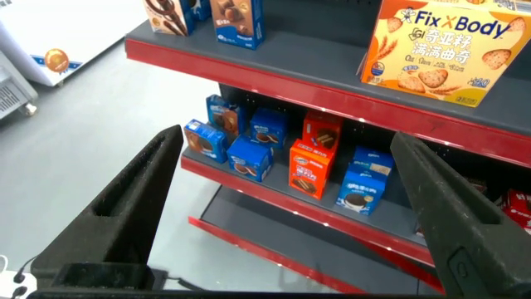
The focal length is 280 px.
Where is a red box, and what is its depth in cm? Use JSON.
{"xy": [321, 129], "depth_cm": 76.7}
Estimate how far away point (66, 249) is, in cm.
7.3
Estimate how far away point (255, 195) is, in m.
0.86
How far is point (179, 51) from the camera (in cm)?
55.7
